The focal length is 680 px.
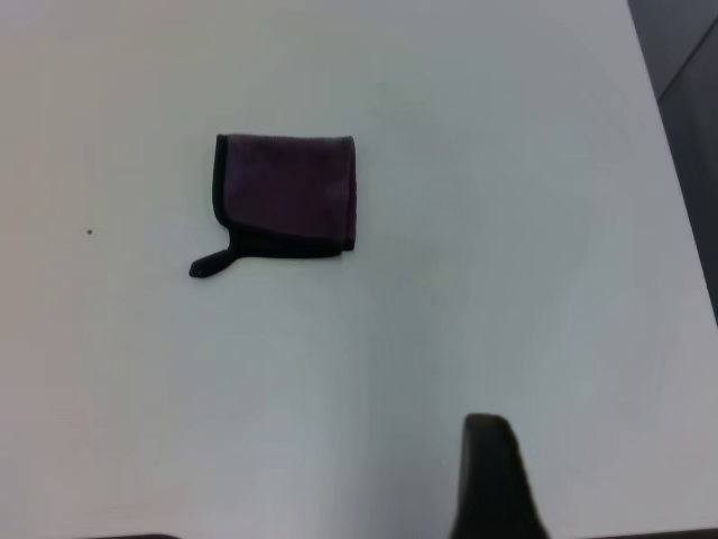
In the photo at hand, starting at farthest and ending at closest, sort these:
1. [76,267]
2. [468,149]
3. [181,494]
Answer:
[468,149], [76,267], [181,494]

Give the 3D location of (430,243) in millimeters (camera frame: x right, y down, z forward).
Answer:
(66, -27, 581)

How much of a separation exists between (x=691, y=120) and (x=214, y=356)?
31.47 inches

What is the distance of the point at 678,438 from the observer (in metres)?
0.532

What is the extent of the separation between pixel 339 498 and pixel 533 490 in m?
0.145

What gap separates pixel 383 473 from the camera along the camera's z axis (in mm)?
513

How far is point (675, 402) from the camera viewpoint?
1.779ft

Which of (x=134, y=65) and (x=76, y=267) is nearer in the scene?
(x=76, y=267)

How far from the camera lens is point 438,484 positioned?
51.2 cm

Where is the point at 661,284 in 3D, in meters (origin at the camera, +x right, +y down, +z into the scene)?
(0.258, 0.008, 0.577)

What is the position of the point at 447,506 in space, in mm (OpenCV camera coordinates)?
(70, 171, 507)

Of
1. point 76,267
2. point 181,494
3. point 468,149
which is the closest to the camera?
point 181,494

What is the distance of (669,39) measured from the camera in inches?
40.09

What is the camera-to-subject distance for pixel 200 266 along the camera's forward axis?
561 millimetres

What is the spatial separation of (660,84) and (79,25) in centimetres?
84.4

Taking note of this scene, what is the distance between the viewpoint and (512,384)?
1.775 feet

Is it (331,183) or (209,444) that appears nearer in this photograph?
(209,444)

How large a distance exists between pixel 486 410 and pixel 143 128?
38.1 cm

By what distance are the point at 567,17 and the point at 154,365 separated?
0.508 m

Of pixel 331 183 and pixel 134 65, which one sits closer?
pixel 331 183

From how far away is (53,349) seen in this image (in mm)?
534

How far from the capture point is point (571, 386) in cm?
54.2

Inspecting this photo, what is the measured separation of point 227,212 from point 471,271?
21.0cm
